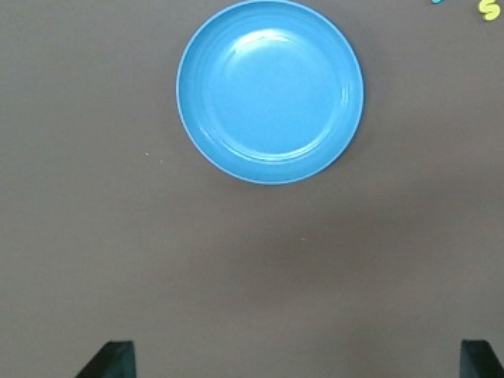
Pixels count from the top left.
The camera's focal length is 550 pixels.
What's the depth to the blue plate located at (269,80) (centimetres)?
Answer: 59.7 centimetres
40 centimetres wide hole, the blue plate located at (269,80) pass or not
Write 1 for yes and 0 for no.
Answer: 1
